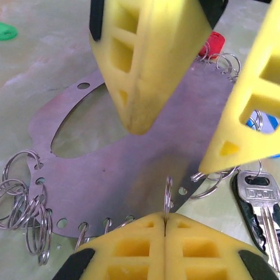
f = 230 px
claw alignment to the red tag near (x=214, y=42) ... right by 1.6 in / up by 1.9 in
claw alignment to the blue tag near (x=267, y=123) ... right by 2.6 in / up by 0.3 in
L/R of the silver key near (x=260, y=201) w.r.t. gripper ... right
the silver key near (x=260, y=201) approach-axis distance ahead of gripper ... 1.1 in
